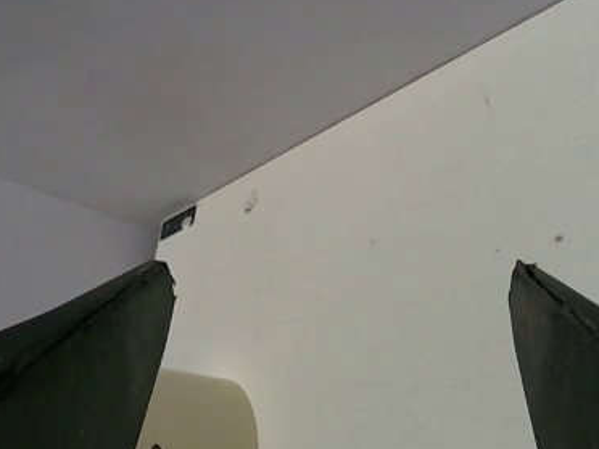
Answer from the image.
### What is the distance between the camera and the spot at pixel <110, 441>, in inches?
4.6 in

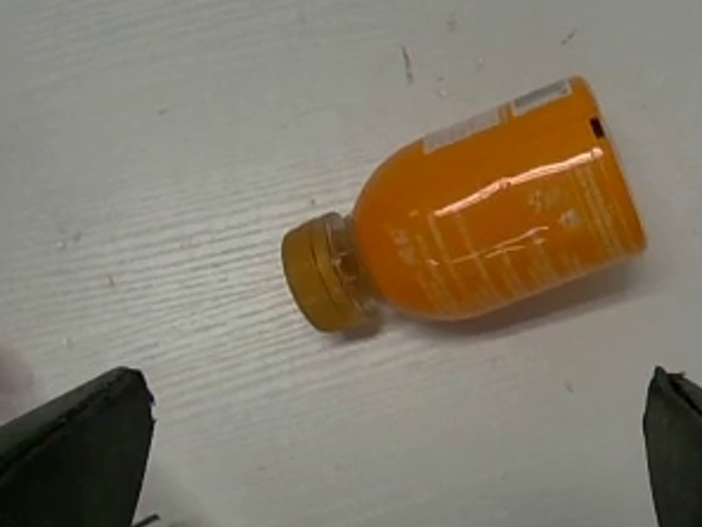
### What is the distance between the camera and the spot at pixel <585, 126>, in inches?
10.7 in

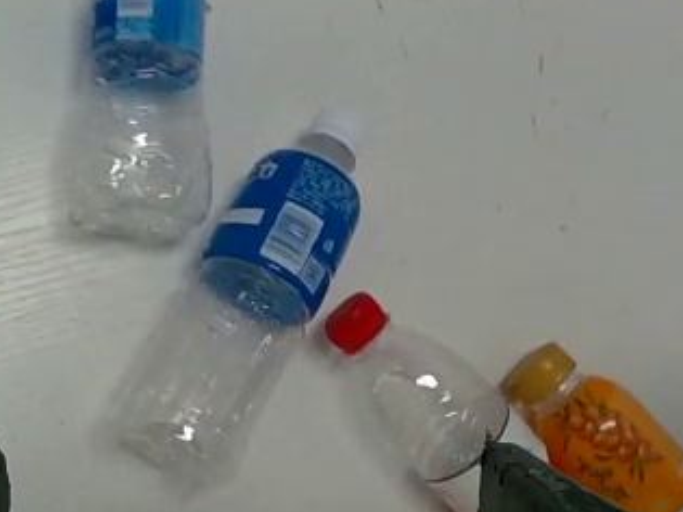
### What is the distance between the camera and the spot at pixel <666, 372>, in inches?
23.7 in

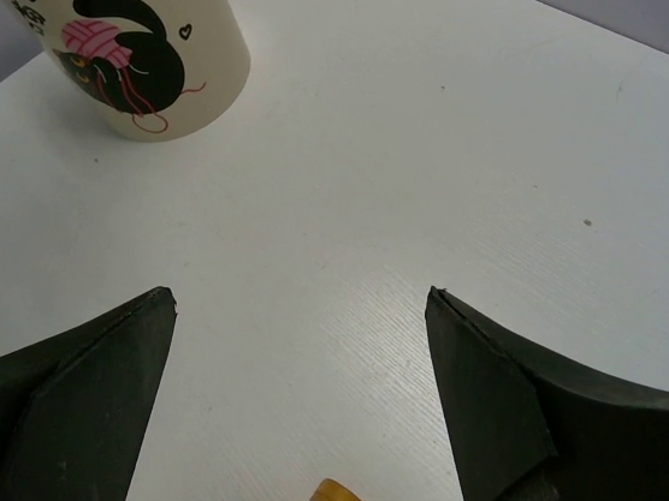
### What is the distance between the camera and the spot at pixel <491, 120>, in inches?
19.0 in

